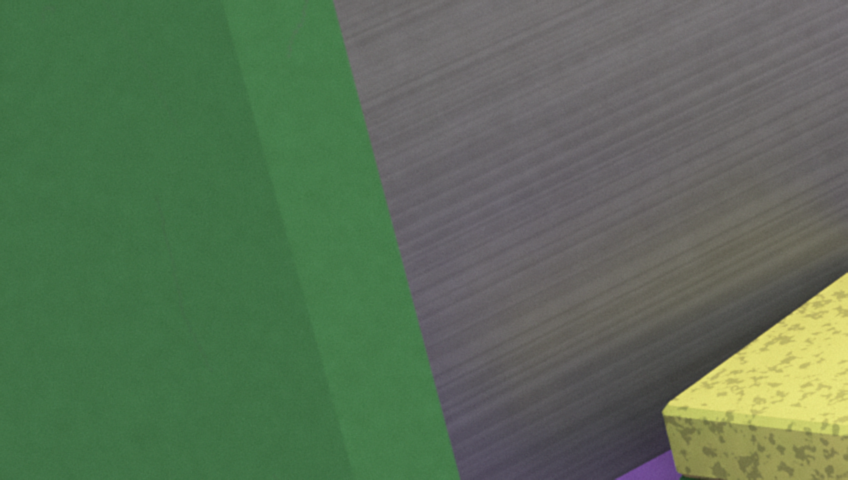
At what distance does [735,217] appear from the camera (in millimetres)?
918

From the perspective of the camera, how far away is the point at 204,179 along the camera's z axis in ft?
1.589

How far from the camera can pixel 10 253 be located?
525 mm

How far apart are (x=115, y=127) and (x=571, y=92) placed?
15.61 inches

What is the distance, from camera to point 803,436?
2.776ft

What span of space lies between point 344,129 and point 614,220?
1.364 ft

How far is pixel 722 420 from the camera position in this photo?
2.832 ft

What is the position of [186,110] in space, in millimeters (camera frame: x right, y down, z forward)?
(-34, -19, 481)

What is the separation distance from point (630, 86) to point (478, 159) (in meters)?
0.051

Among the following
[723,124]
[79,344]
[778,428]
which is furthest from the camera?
[723,124]

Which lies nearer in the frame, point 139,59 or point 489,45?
point 139,59

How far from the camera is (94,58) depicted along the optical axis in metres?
0.490

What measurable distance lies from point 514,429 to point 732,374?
0.194 feet

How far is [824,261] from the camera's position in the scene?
36.94 inches

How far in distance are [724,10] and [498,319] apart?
0.106 meters

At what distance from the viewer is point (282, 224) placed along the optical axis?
0.477 m

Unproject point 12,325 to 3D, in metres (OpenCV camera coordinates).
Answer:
(-0.065, 0.014, 0.533)

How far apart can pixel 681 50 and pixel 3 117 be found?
0.411 m

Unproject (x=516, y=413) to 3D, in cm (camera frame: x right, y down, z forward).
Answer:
(2.4, 4.6, 88.6)

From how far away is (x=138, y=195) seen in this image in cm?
49.7

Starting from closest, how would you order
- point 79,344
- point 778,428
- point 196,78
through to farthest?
point 196,78, point 79,344, point 778,428

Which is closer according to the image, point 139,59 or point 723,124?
point 139,59

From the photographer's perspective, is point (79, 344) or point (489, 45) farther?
point (489, 45)
